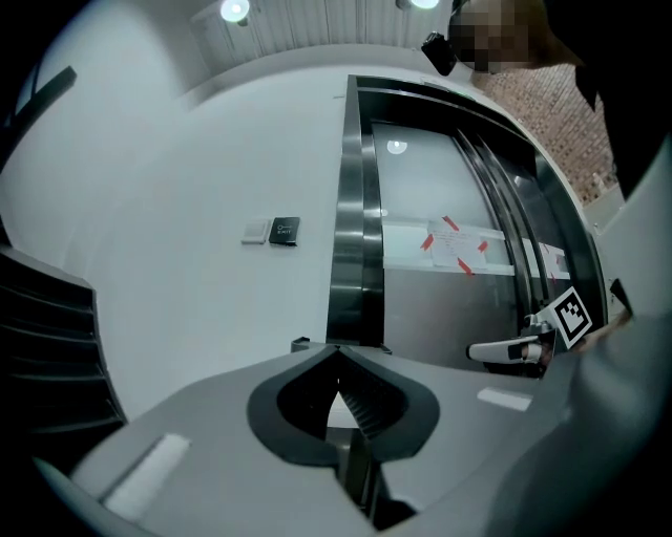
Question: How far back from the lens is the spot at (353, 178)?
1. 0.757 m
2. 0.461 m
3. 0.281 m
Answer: 2. 0.461 m

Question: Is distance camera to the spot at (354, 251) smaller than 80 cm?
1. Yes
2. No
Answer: 1. Yes

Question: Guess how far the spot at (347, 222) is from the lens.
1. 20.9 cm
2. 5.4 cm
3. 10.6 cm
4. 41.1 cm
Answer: 4. 41.1 cm

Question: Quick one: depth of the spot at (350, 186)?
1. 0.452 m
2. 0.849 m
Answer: 1. 0.452 m

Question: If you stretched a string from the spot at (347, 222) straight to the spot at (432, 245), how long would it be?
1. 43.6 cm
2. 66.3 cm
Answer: 1. 43.6 cm

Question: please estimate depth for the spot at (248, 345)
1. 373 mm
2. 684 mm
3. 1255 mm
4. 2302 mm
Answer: 1. 373 mm

